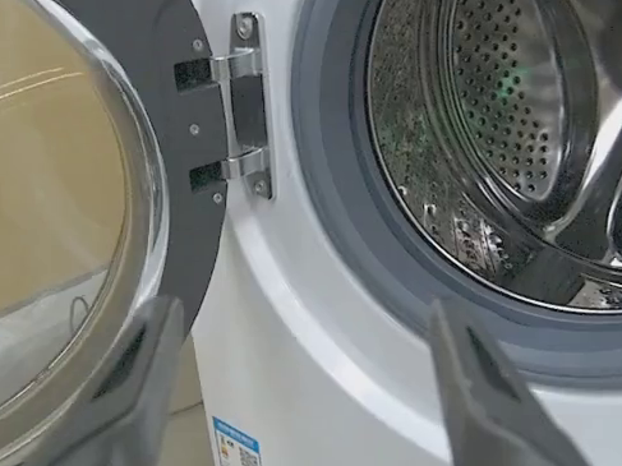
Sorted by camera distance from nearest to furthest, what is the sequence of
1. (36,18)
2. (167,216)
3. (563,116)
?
(36,18)
(167,216)
(563,116)

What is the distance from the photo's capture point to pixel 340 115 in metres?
0.471

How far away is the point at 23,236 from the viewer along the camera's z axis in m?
0.422

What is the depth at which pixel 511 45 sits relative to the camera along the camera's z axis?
728mm

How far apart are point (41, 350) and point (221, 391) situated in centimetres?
22.4

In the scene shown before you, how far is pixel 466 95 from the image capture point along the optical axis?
0.780 metres

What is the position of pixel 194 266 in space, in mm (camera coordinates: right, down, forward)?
(-90, 26, 486)

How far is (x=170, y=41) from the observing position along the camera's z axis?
1.395ft

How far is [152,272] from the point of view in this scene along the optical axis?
0.464 meters

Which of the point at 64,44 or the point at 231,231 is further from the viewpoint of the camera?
the point at 231,231

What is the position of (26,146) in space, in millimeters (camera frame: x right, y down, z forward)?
(-184, -56, 408)

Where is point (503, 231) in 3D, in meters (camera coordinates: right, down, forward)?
(0.226, 0.000, 0.747)

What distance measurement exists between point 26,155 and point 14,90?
41 mm

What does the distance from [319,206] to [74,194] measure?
0.577 feet

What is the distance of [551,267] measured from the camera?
70.9cm

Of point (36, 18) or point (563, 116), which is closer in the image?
point (36, 18)

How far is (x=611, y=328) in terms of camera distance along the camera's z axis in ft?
1.276

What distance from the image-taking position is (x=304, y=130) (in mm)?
465

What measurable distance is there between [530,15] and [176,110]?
446 mm

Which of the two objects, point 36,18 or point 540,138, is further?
point 540,138

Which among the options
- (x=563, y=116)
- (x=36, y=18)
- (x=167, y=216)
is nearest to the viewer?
(x=36, y=18)

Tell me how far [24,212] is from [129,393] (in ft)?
1.227

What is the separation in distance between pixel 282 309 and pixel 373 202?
116 mm
